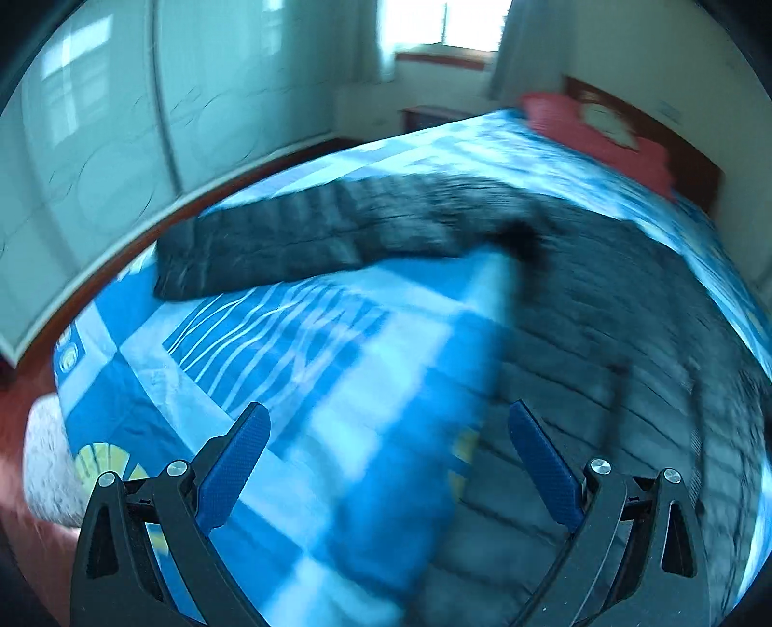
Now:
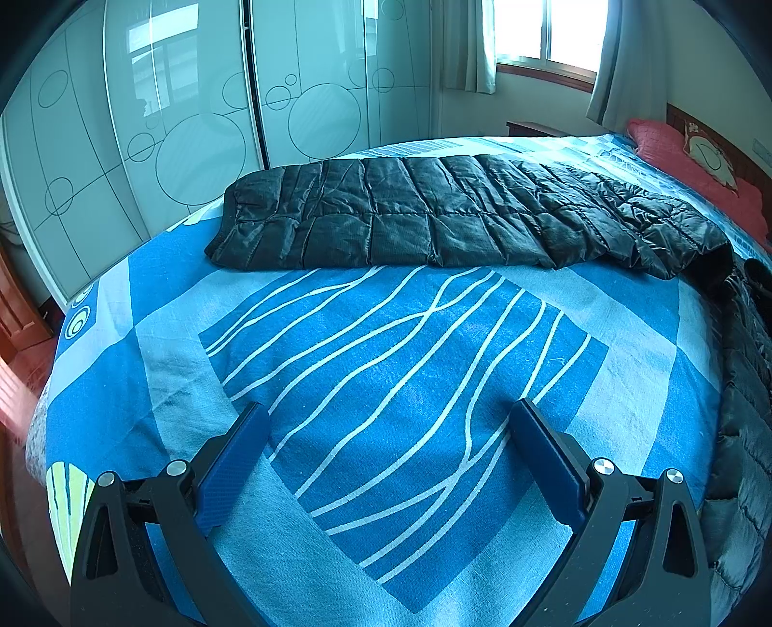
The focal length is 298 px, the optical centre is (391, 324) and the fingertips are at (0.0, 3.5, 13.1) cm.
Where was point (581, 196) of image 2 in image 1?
[403, 205]
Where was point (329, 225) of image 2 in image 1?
[227, 262]
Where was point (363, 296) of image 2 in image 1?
[248, 305]
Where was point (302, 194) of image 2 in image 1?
[208, 241]
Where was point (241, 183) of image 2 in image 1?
[168, 236]
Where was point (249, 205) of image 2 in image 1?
[175, 254]
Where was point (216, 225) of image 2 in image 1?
[155, 271]
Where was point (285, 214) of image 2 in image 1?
[199, 259]
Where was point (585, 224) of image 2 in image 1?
[391, 232]
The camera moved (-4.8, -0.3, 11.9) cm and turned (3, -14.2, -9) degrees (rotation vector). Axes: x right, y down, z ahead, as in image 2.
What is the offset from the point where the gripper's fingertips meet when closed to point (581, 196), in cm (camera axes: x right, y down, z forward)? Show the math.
Same point in image 1: (403, 205)
Lens distortion: too large to triangulate
Depth by eye ~ 20.5 cm
Right of the camera ~ 16.8 cm
Down from the camera ~ -11.3 cm
Offset = (right, down, depth) - fingertips = (16.8, -11.3, 20.5) - (0.0, 3.5, 13.1) = (16.8, -14.8, 7.4) cm
Between the fingers? no
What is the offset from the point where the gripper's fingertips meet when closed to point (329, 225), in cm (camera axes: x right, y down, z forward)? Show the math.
Same point in image 1: (227, 262)
Lens distortion: too large to triangulate
Depth by eye ~ 18.1 cm
Right of the camera ~ -3.9 cm
Down from the camera ~ -6.3 cm
Offset = (right, down, depth) - fingertips = (-3.9, -6.3, 18.1) - (0.0, 3.5, 13.1) = (-3.9, -9.8, 5.0) cm
Between the fingers? no
